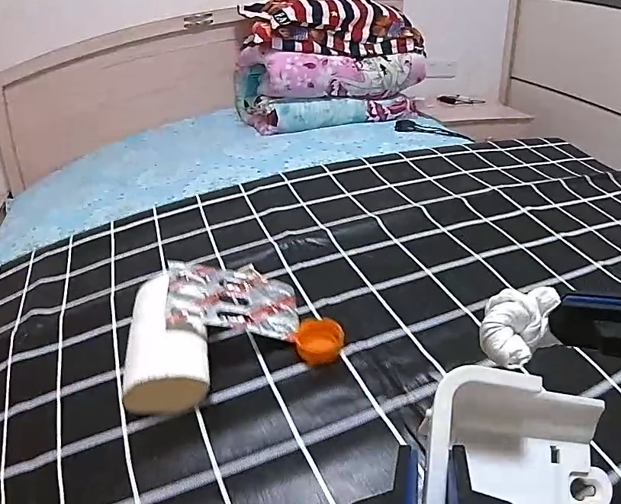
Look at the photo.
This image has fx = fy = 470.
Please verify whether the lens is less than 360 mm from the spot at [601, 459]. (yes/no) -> yes
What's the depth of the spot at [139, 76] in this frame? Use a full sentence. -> From where the picture was taken, the spot at [139, 76] is about 1740 mm away.
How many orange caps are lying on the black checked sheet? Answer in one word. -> One
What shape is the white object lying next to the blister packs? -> A cylinder
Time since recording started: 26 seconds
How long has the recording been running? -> 26 seconds
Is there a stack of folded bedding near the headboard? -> Yes, folded bedding is stacked near the headboard.
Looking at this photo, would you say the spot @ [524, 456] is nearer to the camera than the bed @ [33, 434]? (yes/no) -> yes
